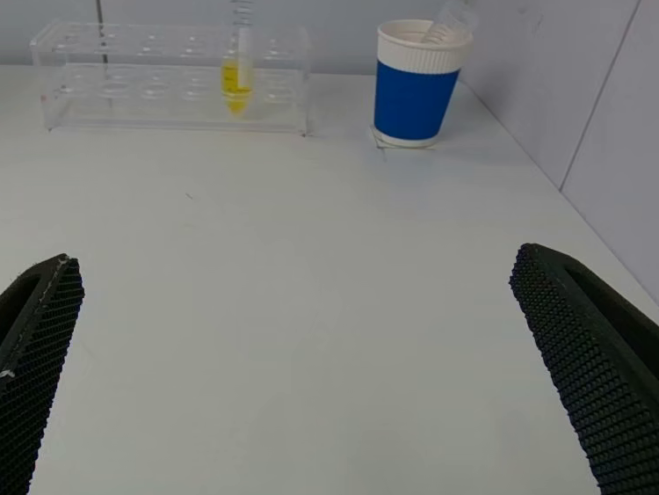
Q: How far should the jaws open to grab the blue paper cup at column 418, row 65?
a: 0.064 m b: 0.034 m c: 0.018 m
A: a: 0.064 m
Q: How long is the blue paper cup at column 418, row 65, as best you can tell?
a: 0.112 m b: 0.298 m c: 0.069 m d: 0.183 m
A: a: 0.112 m
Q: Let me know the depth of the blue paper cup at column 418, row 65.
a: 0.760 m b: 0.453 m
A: b: 0.453 m
